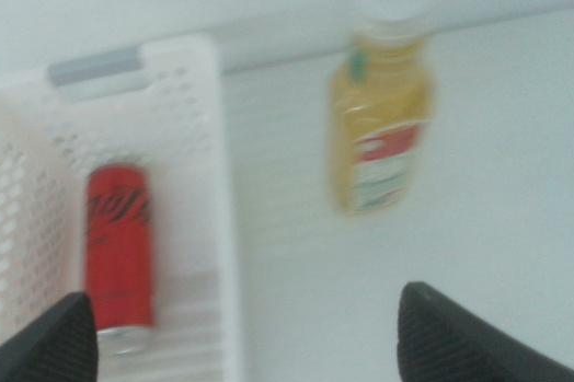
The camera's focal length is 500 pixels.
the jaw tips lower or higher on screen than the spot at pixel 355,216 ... lower
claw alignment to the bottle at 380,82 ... 8.3 cm to the right / 3.1 cm up
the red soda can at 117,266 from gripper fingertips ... 26.2 cm
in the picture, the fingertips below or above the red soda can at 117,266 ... below
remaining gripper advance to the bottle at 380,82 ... 19.3 cm
